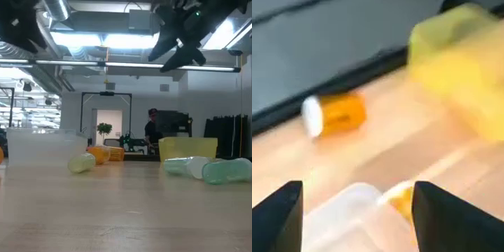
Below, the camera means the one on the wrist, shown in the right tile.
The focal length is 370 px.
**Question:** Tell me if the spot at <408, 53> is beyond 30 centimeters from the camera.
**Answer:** yes

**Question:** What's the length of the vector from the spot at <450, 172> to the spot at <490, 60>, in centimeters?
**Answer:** 20.9 centimeters

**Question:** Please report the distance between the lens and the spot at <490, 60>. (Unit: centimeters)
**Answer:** 58.6 centimeters

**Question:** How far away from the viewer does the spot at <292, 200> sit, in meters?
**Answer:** 0.089 meters

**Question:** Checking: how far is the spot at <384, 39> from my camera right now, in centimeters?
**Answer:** 200.5 centimeters

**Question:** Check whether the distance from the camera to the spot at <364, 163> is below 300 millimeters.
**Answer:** no

